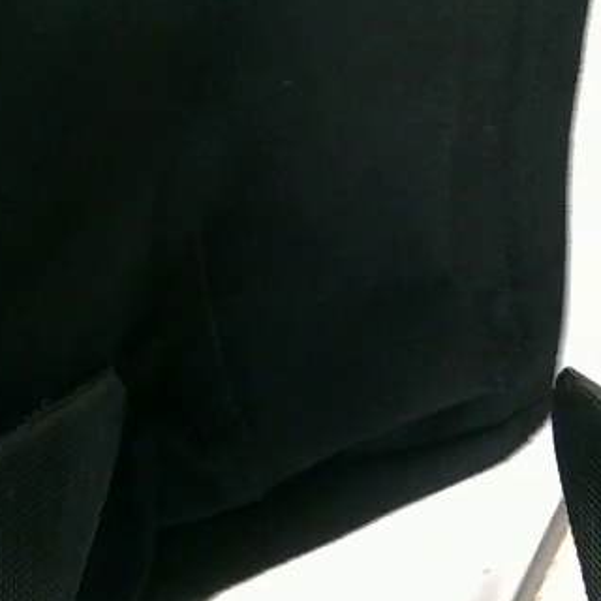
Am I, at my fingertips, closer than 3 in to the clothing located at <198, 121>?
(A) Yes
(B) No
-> A
